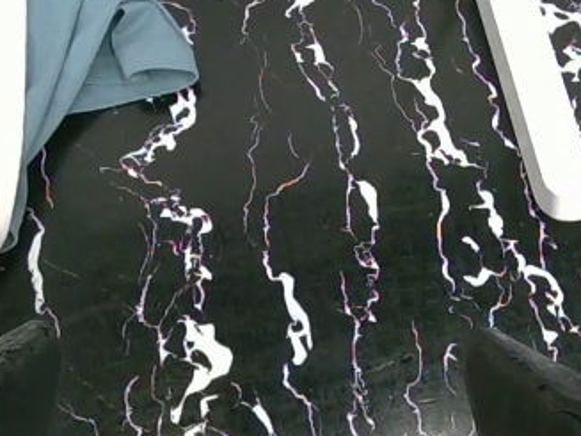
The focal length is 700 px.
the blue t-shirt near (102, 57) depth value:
426 mm
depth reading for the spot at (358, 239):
404 mm
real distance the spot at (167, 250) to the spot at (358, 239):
111 mm
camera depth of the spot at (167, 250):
401 mm
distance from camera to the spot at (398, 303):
393 mm
